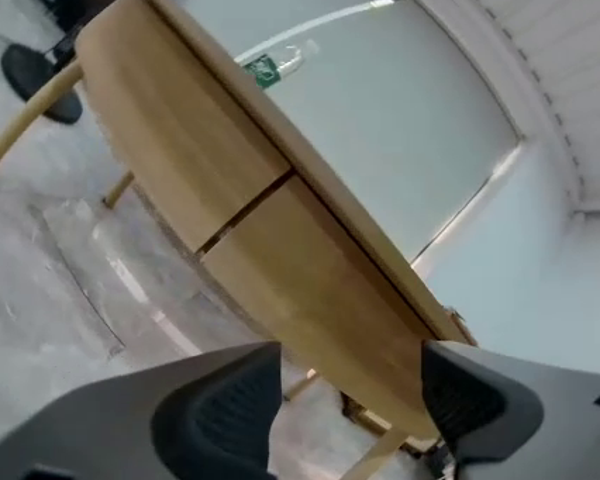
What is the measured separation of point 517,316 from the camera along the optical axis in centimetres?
120.4

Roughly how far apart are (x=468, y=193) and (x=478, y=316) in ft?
3.259

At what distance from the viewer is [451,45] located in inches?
49.62

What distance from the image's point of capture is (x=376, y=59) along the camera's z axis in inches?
49.95

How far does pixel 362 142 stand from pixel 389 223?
22.61 inches

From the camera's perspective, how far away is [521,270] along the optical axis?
3.883ft

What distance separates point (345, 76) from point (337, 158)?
25.21 inches

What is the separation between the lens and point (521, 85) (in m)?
1.023

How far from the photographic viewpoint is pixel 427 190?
1.329m

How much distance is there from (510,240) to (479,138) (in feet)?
3.092

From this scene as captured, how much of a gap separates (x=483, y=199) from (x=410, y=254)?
0.767 m

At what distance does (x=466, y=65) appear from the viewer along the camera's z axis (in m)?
1.274

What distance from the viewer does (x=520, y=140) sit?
4.331ft

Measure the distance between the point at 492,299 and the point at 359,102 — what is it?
1803 mm

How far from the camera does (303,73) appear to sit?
4.165 feet

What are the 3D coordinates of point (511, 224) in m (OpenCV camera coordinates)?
(1.654, -0.123, 1.161)

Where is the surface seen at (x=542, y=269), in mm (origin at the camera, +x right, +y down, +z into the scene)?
(2271, 314, 1198)

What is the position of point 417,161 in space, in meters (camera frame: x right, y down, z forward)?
(0.817, -0.579, 1.315)
